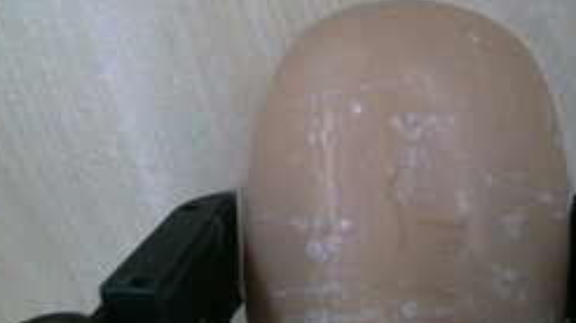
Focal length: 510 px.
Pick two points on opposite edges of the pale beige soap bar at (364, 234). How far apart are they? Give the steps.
Physical size ≈ 5.0 cm
Edges: (247, 234), (567, 234)
Apparent size = 567 - 247 = 320 px
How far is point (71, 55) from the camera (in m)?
0.11
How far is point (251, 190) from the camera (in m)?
0.08
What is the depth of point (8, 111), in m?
0.11
